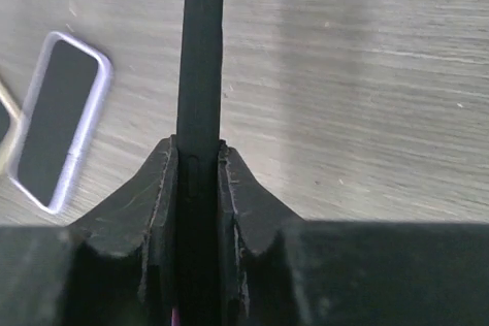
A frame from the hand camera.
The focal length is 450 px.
Where along the depth axis is the phone seen at [69, 84], counting from the camera (cm)? ~38.5 cm
Tell me the actual length of the phone seen at [69, 84]. Give it in cm. ~15.3 cm
